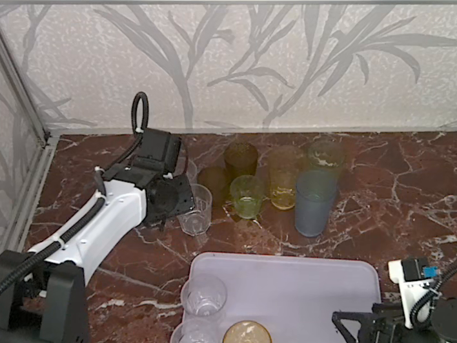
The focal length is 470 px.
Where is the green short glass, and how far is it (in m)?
(248, 190), 1.072 m
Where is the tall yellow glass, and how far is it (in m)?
(281, 163), 1.048 m
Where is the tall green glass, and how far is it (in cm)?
(326, 147), 127.0 cm
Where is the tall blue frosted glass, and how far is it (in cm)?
(317, 187), 103.5 cm
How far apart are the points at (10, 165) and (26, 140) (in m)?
0.108
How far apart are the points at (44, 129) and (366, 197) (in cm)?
84.6
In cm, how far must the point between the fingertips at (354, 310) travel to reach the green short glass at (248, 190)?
41.5
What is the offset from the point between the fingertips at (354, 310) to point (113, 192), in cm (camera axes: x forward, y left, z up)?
-10.3, 34.2, 18.6
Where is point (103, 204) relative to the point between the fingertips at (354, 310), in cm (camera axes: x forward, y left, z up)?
-13.0, 34.7, 17.2
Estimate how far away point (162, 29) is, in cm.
105.5
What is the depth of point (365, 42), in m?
1.089
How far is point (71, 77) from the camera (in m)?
1.151
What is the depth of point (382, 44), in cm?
109.3
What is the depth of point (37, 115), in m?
1.210
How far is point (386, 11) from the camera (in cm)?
103.7
